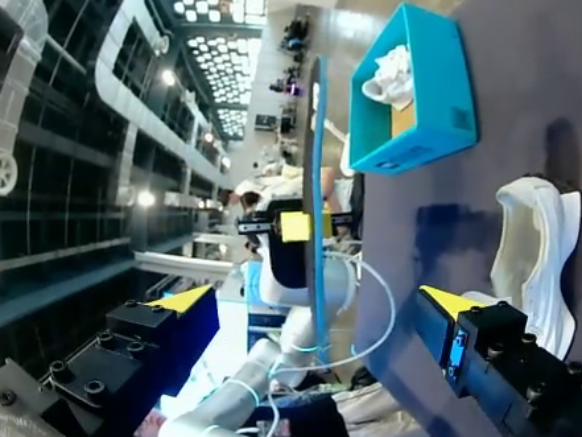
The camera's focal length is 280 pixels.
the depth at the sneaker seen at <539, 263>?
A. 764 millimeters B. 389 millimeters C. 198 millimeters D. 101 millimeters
C
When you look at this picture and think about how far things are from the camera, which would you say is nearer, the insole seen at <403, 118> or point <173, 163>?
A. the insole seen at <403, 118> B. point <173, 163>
A
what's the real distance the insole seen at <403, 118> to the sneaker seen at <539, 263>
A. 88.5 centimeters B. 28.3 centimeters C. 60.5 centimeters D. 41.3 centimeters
C
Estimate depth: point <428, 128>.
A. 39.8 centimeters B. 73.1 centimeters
A
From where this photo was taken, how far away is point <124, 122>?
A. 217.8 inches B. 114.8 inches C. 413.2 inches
A
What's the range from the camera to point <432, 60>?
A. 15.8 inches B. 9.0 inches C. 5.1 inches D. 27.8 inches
A
